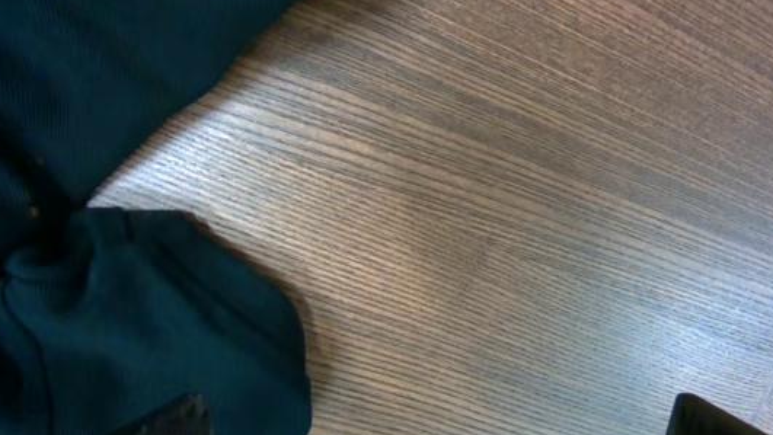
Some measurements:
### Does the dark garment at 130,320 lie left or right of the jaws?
The answer is left.

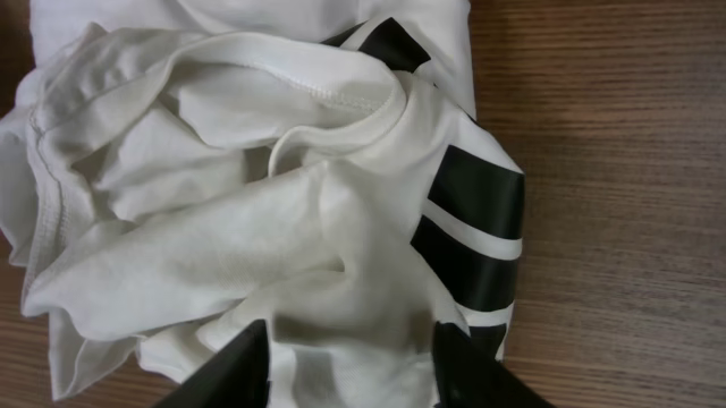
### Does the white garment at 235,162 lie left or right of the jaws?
The answer is left.

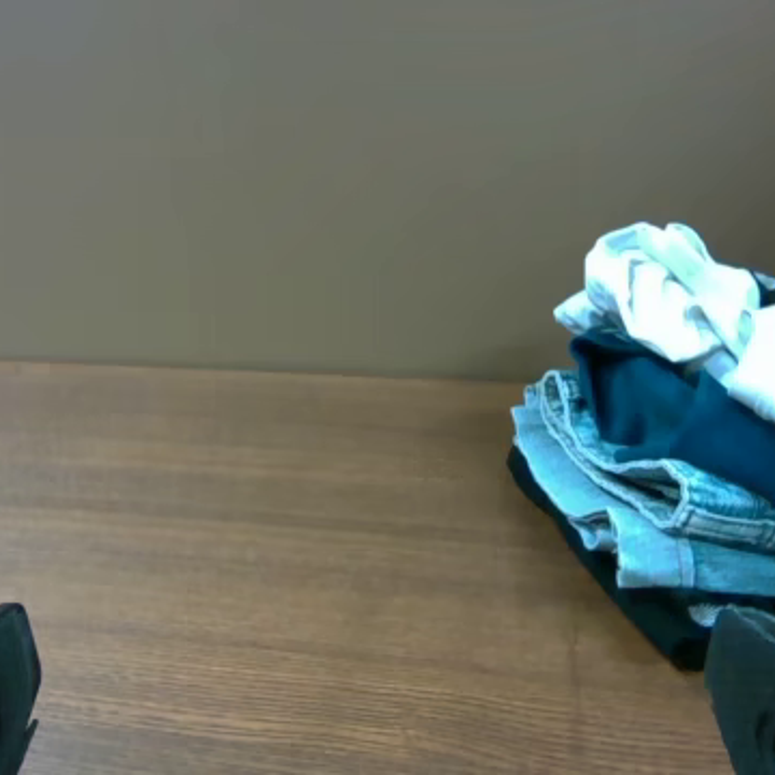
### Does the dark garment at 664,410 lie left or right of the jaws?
The answer is right.

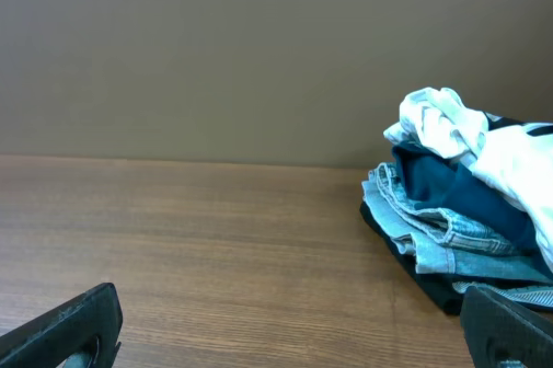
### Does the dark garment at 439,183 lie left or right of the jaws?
The answer is right.

